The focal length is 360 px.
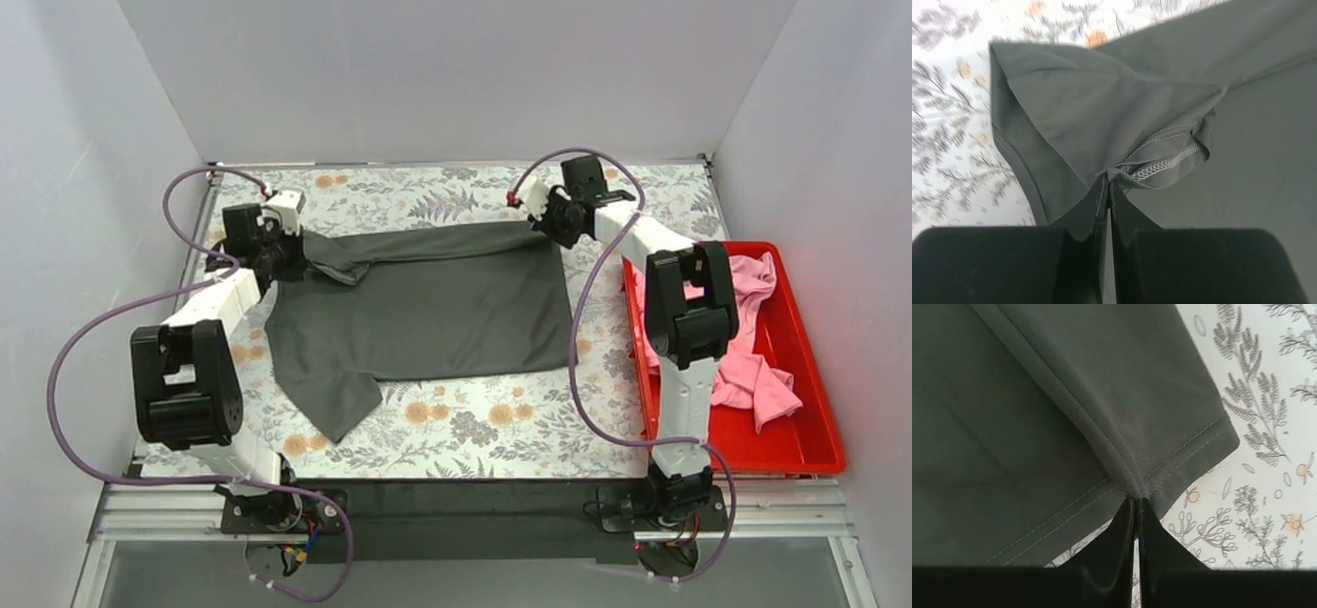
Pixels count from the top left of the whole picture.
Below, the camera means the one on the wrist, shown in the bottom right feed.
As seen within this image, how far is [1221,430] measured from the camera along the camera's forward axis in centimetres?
18.8

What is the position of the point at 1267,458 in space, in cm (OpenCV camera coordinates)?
(9.6, 0.1, 21.8)

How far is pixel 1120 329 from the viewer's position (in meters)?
0.160

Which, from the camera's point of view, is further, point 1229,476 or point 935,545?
point 1229,476

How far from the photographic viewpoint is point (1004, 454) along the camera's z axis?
0.171m

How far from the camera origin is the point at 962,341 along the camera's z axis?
0.508ft

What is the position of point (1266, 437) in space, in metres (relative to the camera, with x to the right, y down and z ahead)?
(0.094, -0.012, 0.214)

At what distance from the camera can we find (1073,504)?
0.187 meters

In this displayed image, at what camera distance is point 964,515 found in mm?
173

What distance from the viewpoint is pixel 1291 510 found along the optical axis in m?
0.235

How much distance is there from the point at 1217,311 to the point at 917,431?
0.510 feet

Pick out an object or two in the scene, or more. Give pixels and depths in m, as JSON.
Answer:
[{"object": "grey t-shirt", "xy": [1013, 374], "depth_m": 0.163}]

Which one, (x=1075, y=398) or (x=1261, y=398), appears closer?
(x=1075, y=398)

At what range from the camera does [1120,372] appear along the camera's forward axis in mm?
164

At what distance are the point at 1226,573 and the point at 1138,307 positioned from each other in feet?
0.486

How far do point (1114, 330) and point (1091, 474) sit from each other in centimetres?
7.1

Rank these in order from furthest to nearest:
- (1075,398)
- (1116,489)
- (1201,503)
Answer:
1. (1201,503)
2. (1116,489)
3. (1075,398)

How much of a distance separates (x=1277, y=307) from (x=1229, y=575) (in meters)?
0.203
